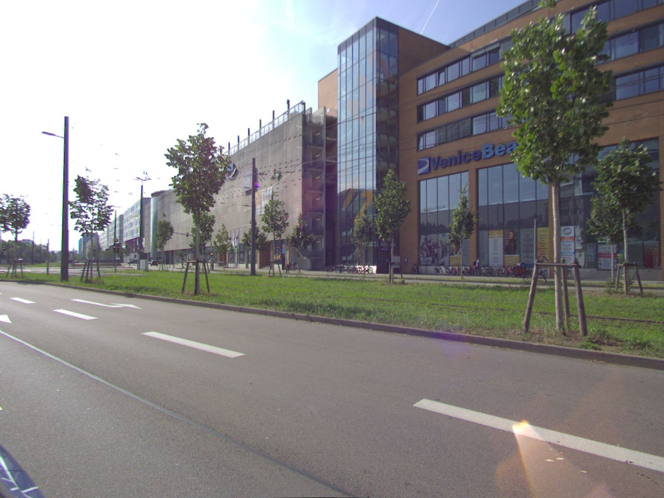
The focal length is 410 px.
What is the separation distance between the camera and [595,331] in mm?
7751

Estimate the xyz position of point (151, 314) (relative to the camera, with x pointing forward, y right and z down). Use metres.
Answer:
(10.87, -4.77, 1.68)

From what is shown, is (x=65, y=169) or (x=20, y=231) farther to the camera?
(x=20, y=231)

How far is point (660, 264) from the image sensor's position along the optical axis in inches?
1217

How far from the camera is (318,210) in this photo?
60809 millimetres

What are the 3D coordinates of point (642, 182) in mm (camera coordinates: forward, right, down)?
(16068, 11894, -2468)

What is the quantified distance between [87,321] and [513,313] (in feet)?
37.1

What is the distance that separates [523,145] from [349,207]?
147 feet

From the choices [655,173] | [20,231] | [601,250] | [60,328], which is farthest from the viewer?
[601,250]

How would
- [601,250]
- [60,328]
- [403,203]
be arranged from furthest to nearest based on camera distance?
1. [601,250]
2. [403,203]
3. [60,328]

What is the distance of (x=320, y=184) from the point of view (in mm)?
60065

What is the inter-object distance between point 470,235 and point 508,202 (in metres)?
8.52

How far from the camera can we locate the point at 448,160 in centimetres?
4367

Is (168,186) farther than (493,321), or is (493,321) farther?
(168,186)

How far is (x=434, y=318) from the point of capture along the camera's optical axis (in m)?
9.40

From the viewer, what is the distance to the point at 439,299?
51.4 feet

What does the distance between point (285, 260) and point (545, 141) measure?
57136mm

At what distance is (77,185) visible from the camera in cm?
2213

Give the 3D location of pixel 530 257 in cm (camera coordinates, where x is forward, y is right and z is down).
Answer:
(3761, 1787, 77)

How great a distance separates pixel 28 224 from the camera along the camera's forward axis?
30471mm

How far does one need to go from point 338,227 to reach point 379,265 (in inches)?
572

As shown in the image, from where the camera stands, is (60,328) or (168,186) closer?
(60,328)

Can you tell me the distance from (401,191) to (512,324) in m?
15.9
